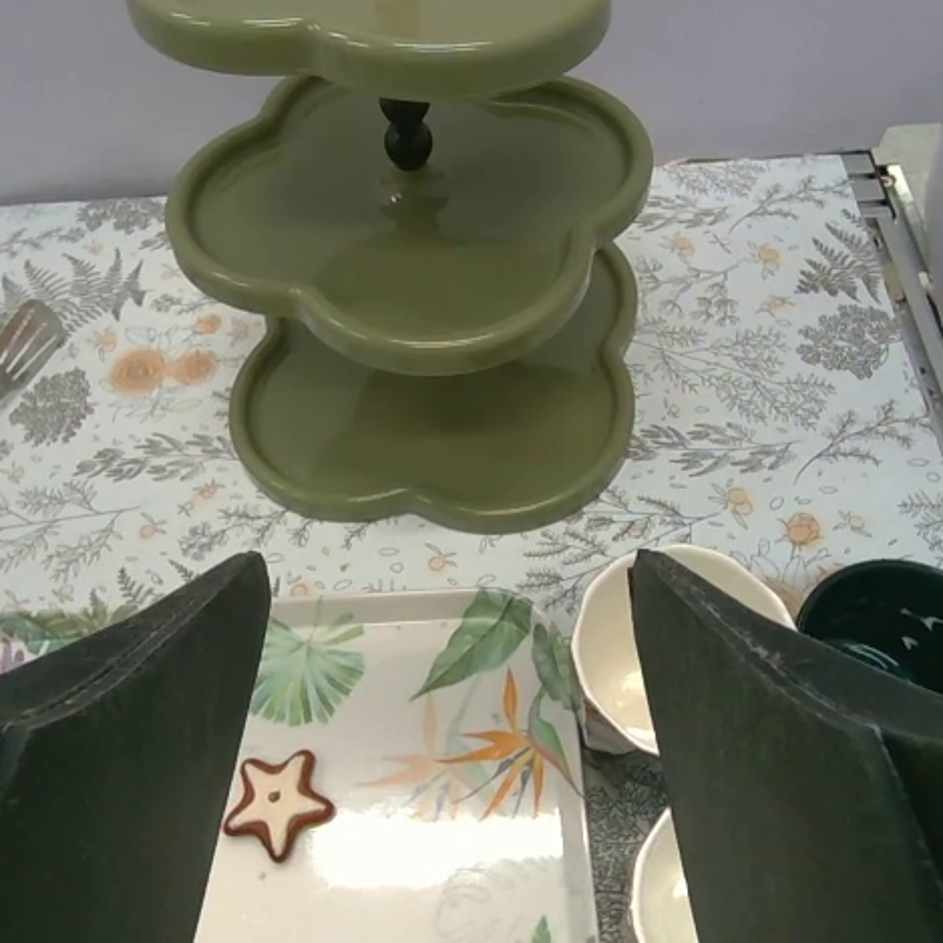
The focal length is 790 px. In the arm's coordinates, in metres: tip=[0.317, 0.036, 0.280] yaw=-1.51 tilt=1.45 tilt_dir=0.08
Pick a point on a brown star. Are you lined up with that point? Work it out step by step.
Brown star: at (278, 807)
Where the gripper would land, going straight down: (512, 811)
Gap right in the picture ≈ -0.109 m
Gap up in the picture ≈ 0.001 m
Picture right, in the arm's axes = (cos(yaw), sin(yaw)) = (cos(-1.51), sin(-1.51)) = (0.061, -0.998)
Picture up, in the arm's axes = (-sin(yaw), cos(yaw)) = (0.998, 0.061)
Move = gap right · picture right + gap up · picture up = -0.109 · (0.061, -0.998) + 0.001 · (0.998, 0.061) = (-0.006, 0.109) m
New position = tip + move = (0.317, 0.036) + (-0.006, 0.109) = (0.311, 0.145) m
Distance to move = √((-0.006)² + 0.109²) = 0.109 m
Lined up (within 0.02 m)? 0.109 ≥ 0.02, so no
